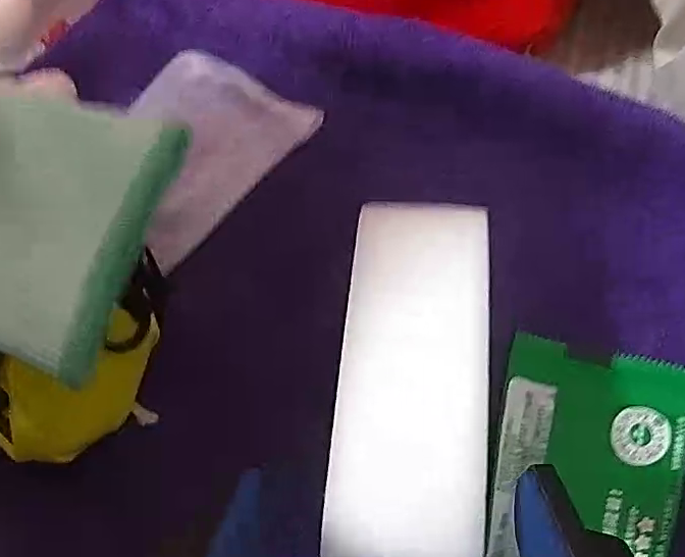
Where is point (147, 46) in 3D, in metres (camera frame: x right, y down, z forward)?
(-0.088, -0.104, 0.260)

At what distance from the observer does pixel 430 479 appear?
0.355ft

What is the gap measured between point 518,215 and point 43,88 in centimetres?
14.6

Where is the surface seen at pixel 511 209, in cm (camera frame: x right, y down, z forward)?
(5.4, -2.2, 19.5)

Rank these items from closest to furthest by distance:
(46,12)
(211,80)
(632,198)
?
(632,198), (211,80), (46,12)

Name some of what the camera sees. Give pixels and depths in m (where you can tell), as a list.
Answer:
- green packet (613, 389): 0.159 m
- towel (579, 195): 0.190 m
- white foam block (411, 399): 0.117 m
- yellow pouch (69, 399)

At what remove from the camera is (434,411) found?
0.378 feet

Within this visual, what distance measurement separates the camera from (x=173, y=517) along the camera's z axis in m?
0.162

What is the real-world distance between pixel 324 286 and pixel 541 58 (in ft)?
0.449

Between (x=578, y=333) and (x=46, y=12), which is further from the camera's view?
(x=46, y=12)

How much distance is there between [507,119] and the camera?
0.648ft

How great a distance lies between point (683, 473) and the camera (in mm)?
142

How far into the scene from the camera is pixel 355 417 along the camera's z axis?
11.8 cm

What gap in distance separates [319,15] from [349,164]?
0.061 m

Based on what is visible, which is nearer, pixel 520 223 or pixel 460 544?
pixel 460 544

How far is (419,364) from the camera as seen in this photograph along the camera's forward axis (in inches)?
4.75

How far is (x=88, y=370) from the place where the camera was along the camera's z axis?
13.9 centimetres

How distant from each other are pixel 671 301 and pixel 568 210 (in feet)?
0.143
